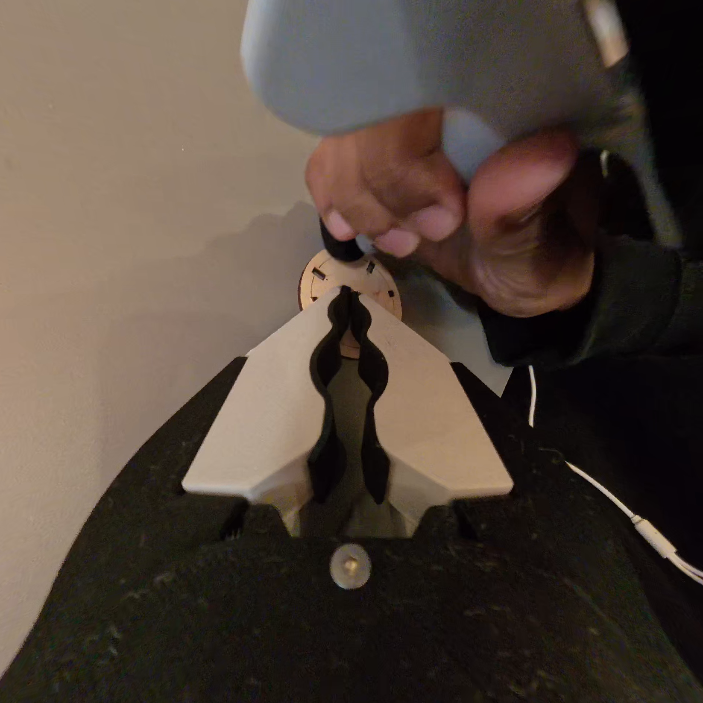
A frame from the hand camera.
Operator: I want to know how far the round wooden disc seen at <324, 272> is from the camera. Give it in inches. Number only.
Robot: 5.9
Operator: What is the Euclidean distance between the grey table seen at <80, 188> and the point at <122, 27> (inches)? Number only.
Robot: 2.8
Operator: Give me the depth of the grey table seen at <80, 188>. Give it in inches. Number only.
Robot: 4.3
